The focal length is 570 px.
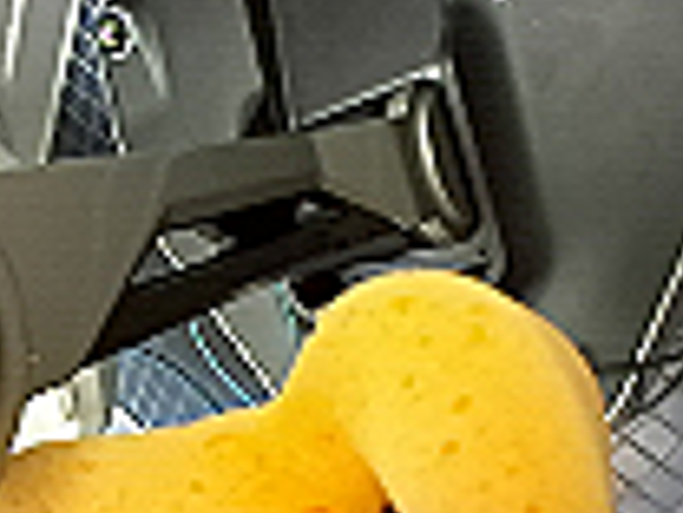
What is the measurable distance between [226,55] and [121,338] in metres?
0.42

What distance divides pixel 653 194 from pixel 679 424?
0.48 m

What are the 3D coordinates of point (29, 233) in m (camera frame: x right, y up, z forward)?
(-0.100, 0.007, 0.186)

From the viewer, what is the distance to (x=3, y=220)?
0.593 feet

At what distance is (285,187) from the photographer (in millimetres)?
298

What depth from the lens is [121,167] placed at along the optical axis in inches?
8.63

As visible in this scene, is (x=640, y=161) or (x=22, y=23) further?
(x=22, y=23)

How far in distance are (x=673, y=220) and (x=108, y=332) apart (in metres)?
0.36

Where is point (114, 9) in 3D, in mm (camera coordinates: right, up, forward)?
(-247, 269, 635)

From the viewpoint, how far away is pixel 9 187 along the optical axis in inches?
7.27

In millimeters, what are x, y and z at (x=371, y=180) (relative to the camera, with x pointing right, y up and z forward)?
(19, 47, 357)

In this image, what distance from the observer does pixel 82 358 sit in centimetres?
19.2

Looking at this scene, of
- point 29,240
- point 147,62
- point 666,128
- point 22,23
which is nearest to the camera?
point 29,240

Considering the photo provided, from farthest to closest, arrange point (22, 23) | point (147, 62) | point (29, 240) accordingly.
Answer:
point (22, 23)
point (147, 62)
point (29, 240)

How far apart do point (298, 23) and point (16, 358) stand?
0.49 metres

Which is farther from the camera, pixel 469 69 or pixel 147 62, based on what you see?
pixel 147 62

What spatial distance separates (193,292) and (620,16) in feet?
1.11

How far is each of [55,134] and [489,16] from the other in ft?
3.29

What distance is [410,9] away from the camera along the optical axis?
497 millimetres

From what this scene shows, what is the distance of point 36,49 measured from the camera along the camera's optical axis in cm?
104.2

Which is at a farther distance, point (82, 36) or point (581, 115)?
point (82, 36)

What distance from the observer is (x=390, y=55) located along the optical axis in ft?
1.67

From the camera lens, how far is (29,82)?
107.0cm
